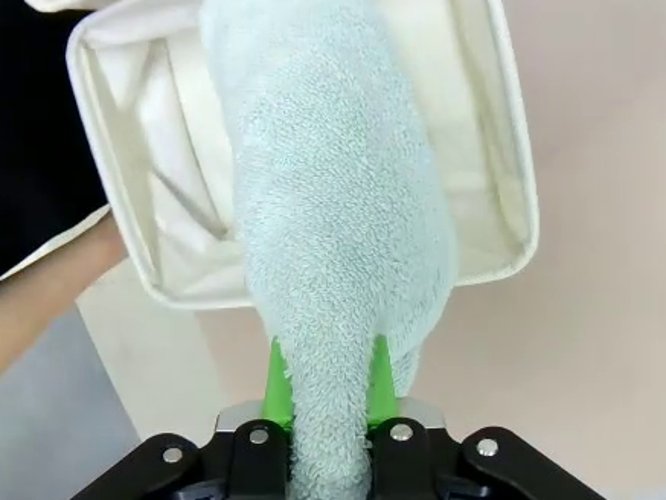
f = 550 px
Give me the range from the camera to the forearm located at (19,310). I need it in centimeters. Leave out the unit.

42

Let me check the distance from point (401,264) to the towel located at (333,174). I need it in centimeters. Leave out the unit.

3

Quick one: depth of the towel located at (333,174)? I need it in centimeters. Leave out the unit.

16

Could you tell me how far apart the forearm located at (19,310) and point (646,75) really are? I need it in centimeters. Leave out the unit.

55

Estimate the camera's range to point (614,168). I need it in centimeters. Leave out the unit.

40

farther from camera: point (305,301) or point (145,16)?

point (145,16)

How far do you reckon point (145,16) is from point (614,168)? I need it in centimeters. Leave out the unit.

37

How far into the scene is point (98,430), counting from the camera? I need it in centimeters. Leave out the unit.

209

